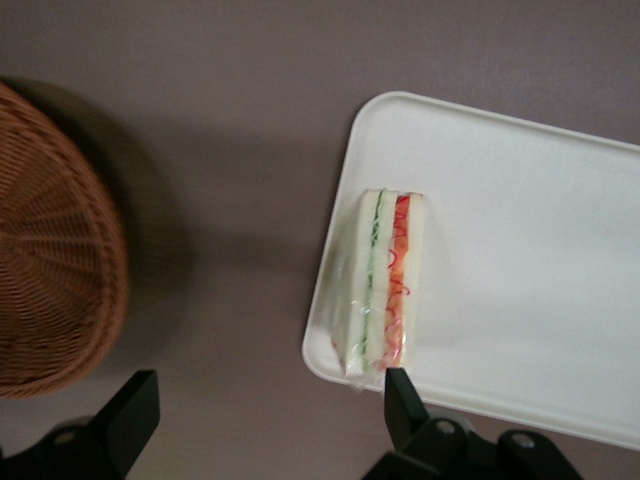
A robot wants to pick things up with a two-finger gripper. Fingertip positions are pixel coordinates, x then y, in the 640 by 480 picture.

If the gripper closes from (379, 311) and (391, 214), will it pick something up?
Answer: No

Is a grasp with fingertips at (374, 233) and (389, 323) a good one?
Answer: No

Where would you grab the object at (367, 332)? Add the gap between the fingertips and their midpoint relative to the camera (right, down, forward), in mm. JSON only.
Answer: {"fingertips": [[334, 273], [432, 287]], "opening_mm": 73, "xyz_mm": [44, 26, 288]}

